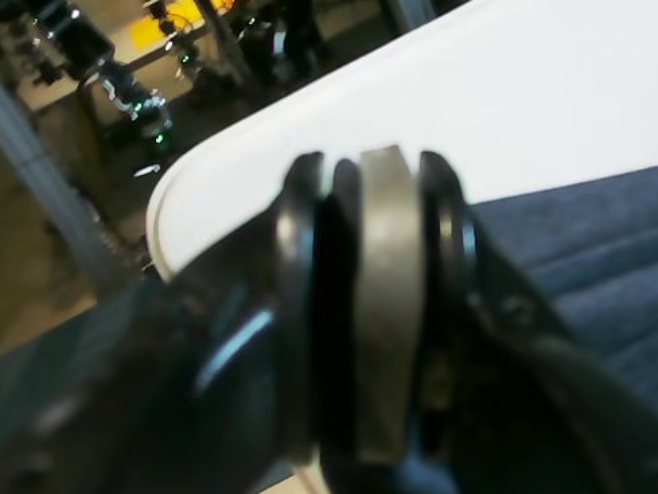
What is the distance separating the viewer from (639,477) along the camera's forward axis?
2.31 inches

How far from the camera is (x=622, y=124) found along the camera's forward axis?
574 millimetres

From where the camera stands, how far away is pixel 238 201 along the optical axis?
20.19 inches

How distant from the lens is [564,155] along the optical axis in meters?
0.570

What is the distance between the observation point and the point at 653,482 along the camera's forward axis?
0.058 m

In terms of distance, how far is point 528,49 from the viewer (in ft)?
1.736
